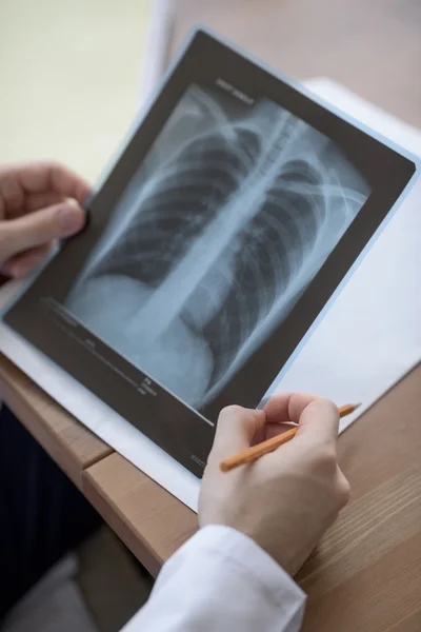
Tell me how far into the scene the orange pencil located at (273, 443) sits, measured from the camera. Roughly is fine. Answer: It's about 65 centimeters away.
